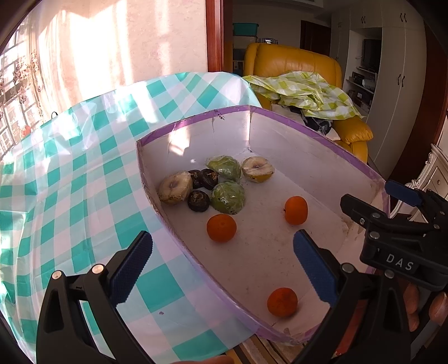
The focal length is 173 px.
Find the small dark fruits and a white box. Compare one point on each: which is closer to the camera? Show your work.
Small dark fruits: pixel (199, 200), depth ≈ 27.2 cm
White box: pixel (196, 132), depth ≈ 30.4 cm
Comparison: 27.2 < 30.4
Closer to the camera: small dark fruits
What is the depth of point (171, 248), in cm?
23.3
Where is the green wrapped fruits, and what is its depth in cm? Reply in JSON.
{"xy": [228, 197], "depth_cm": 26.6}
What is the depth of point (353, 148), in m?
0.77
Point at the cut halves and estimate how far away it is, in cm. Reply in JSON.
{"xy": [176, 187], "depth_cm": 27.0}
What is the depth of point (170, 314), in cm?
16.3
